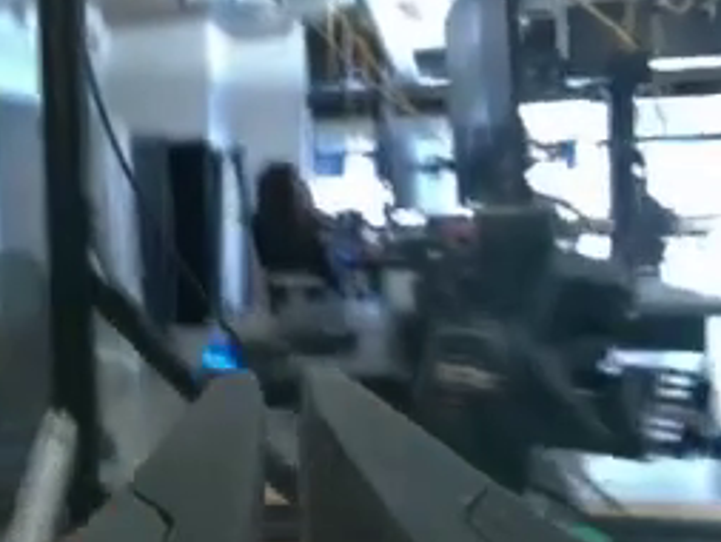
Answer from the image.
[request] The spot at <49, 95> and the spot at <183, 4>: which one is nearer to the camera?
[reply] The spot at <49, 95>
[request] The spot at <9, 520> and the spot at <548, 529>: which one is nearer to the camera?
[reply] The spot at <548, 529>
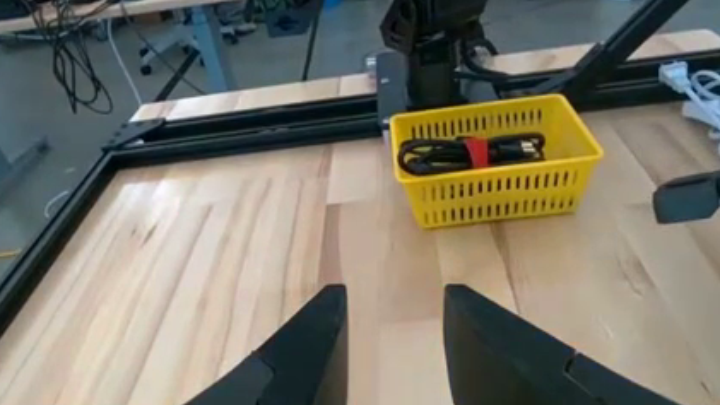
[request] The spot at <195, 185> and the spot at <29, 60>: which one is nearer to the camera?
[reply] The spot at <195, 185>
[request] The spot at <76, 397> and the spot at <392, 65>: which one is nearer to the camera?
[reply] The spot at <76, 397>
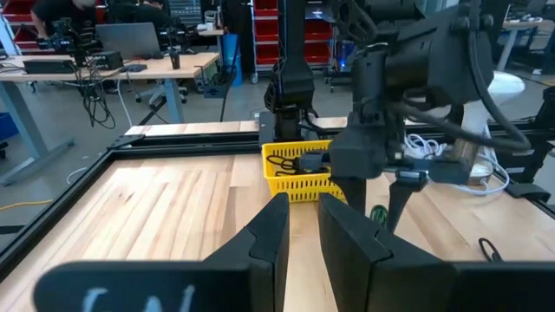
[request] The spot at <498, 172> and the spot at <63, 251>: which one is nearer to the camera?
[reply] The spot at <63, 251>
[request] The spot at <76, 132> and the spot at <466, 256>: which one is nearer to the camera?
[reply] The spot at <466, 256>
